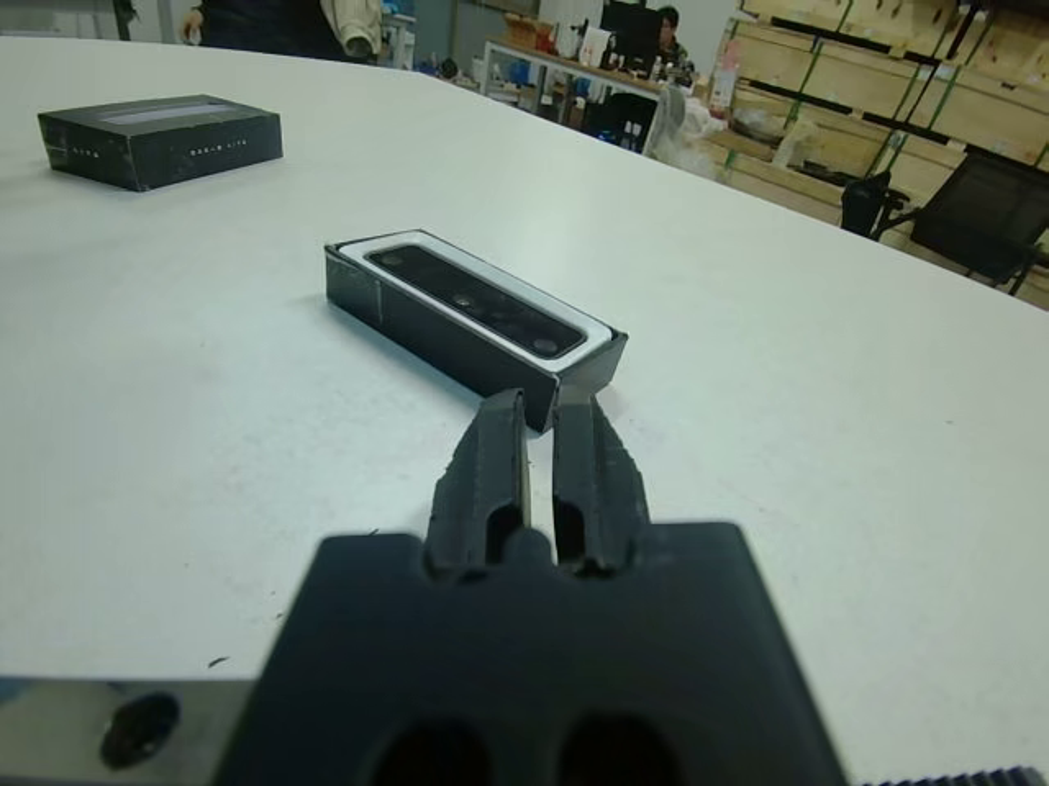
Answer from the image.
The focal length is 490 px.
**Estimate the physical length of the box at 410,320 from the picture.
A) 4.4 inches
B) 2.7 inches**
A) 4.4 inches

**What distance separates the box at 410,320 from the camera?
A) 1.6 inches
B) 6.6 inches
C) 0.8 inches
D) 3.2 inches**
B) 6.6 inches

